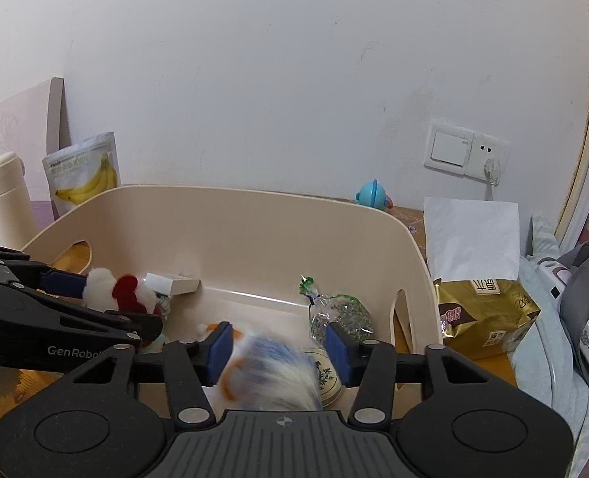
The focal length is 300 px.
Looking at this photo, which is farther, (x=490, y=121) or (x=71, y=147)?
(x=490, y=121)

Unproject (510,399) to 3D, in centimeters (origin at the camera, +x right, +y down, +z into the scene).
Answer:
(5.4, 3.8, 5.1)

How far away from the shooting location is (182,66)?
0.45 m

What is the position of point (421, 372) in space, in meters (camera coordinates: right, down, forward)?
(0.042, 0.043, 0.085)

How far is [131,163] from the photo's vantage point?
0.56m

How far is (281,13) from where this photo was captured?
39.4cm

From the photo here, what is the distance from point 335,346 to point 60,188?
44.7cm

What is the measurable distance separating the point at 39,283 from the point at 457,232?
35.4cm

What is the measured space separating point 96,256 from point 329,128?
410mm

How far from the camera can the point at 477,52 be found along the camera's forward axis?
373 mm

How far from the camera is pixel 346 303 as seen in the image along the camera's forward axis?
0.848ft

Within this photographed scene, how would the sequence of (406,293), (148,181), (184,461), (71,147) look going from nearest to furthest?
(184,461)
(406,293)
(71,147)
(148,181)

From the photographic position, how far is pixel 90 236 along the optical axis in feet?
0.81

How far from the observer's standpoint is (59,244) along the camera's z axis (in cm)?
20.7

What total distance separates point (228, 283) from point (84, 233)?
6.27 inches

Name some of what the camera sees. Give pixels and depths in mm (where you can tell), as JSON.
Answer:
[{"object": "round tin", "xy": [324, 375]}, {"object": "plush", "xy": [121, 293], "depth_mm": 168}, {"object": "cream bottle", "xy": [5, 203]}, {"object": "blue-and-white tissue pack", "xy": [274, 375]}, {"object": "gold bag", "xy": [486, 315], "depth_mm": 213}]

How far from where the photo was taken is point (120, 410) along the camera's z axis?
0.05 meters

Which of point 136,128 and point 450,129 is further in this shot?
point 136,128
